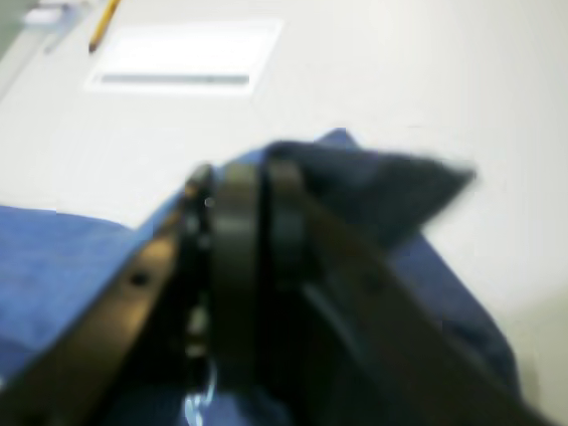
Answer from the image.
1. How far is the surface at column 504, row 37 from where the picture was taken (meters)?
The surface at column 504, row 37 sits about 0.432 meters away.
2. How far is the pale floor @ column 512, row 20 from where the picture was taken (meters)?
The pale floor @ column 512, row 20 sits about 0.439 meters away.
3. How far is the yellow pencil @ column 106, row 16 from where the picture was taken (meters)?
The yellow pencil @ column 106, row 16 sits about 0.654 meters away.
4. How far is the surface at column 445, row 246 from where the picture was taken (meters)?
The surface at column 445, row 246 sits about 0.359 meters away.
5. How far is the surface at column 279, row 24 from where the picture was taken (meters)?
The surface at column 279, row 24 sits about 0.536 meters away.
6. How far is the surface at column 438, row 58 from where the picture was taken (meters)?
The surface at column 438, row 58 sits about 0.445 meters away.
